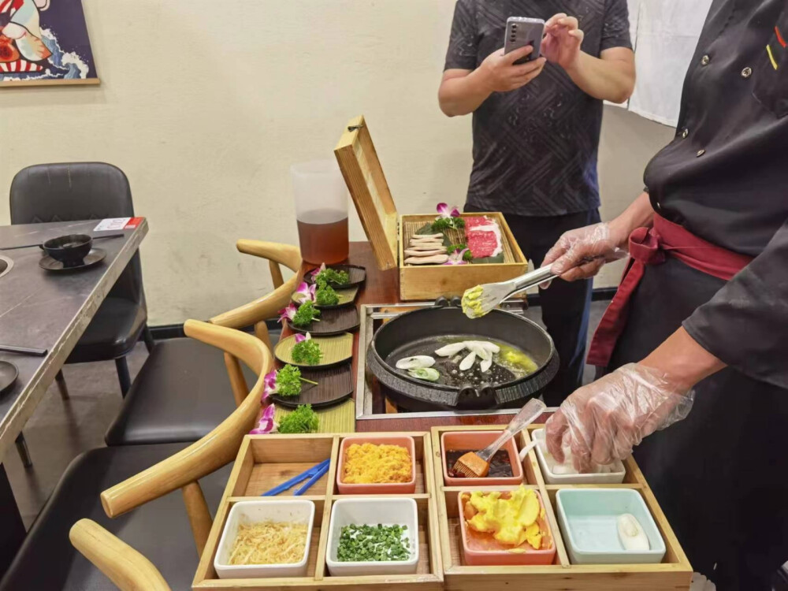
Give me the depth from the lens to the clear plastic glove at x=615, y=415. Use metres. 0.94 m
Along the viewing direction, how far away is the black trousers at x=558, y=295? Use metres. 1.84 m
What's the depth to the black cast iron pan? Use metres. 1.31 m
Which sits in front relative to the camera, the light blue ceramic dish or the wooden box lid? The light blue ceramic dish
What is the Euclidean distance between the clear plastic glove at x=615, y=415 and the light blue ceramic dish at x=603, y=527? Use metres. 0.14 m
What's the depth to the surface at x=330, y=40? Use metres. 2.25 m
